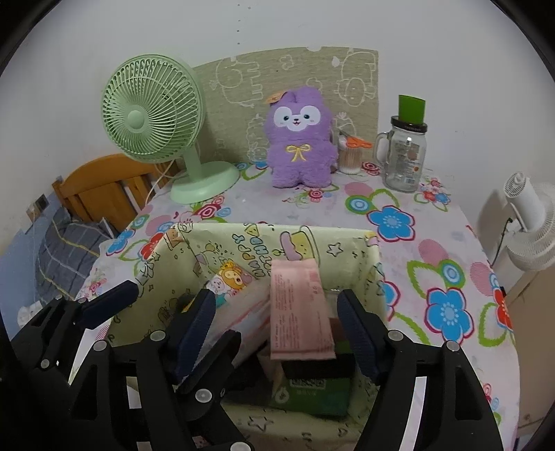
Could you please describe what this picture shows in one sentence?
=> Black gripper parts reach in front of a cream bin of assorted items on a flower-patterned table, with a green fan, a purple plush toy and a glass jar behind it.
what's the real distance the green pack at column 312, row 392 to the purple plush toy at column 300, row 139
A rough figure will do. Tell me briefly.
=> Estimated: 0.38 meters.
What's the camera depth reading for the green pack at column 312, row 392? A rough figure will do. Answer in a sentence.
=> The camera is 0.11 meters from the green pack at column 312, row 392.
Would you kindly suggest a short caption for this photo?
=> Gripper at a bin on a flowered table
Along the viewing direction, how far away is the pink packet at column 298, row 309? A rough figure will do. Tell me briefly.
=> Approximately 0.14 meters.
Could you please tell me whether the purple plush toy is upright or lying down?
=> Upright
